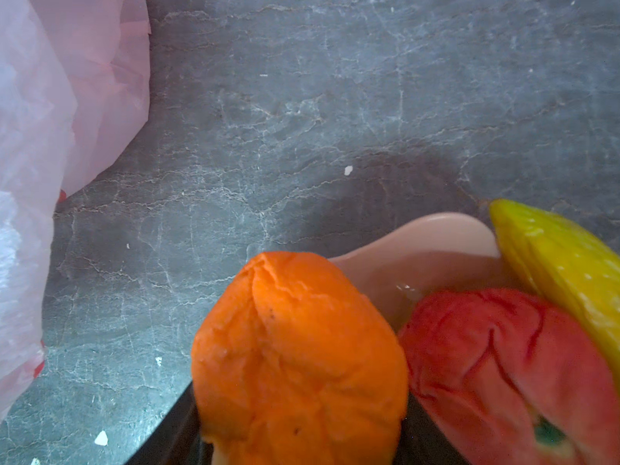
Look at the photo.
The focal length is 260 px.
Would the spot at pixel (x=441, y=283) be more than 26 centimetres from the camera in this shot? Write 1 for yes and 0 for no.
0
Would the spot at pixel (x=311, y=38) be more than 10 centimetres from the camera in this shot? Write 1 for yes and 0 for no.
1
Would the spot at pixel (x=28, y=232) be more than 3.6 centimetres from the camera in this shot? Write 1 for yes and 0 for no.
1
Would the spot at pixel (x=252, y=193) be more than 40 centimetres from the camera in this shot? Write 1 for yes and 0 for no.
0
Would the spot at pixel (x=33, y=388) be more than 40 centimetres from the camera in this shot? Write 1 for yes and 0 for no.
0
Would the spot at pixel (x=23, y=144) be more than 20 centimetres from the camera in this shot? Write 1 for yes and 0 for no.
0
